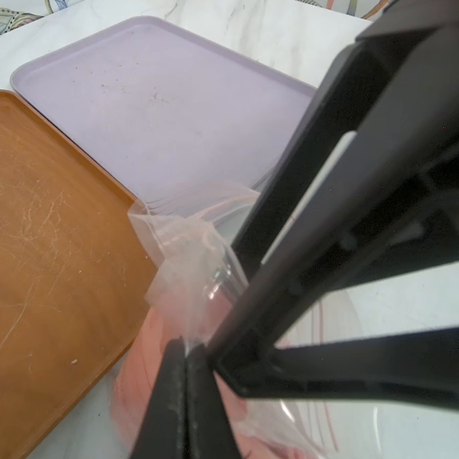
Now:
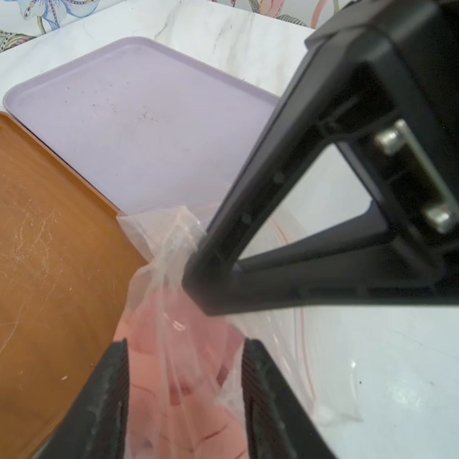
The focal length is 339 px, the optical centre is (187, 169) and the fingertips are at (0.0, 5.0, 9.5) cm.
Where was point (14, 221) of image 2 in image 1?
[22, 202]
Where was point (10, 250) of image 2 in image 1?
[18, 231]
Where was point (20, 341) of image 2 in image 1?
[29, 322]
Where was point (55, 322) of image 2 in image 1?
[64, 304]
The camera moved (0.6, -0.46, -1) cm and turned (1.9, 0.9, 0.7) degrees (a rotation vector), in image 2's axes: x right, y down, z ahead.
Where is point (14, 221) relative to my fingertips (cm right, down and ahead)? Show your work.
Match in image 1: (22, 202)
Lens distortion: small
Corrected for the turn = (22, 202) rotated by (-1.9, -0.9, -0.7) degrees = (15, 216)
Disparity in y = 216 - 221 = -5 px, too small to triangulate
Depth ~ 28.3 cm
Right of the camera ~ -14.5 cm
Down from the camera ~ 4.1 cm
From the fingertips = (right, down, depth) - fingertips = (-14.5, 4.1, 28.3) - (0.0, 5.0, 9.5) = (-14.5, -0.9, 18.8) cm
Between the fingers? no
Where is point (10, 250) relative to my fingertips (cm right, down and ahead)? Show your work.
Match in image 1: (18, 231)
Lens distortion: small
Corrected for the turn = (18, 231) rotated by (-1.9, -0.9, -0.7) degrees = (11, 245)
Disparity in y = 245 - 250 = -5 px, too small to triangulate
Depth ~ 26.4 cm
Right of the camera ~ -13.8 cm
Down from the camera ~ 5.9 cm
From the fingertips = (right, down, depth) - fingertips = (-13.8, 5.9, 26.4) - (0.0, 5.0, 9.5) = (-13.8, 0.9, 16.9) cm
Between the fingers? no
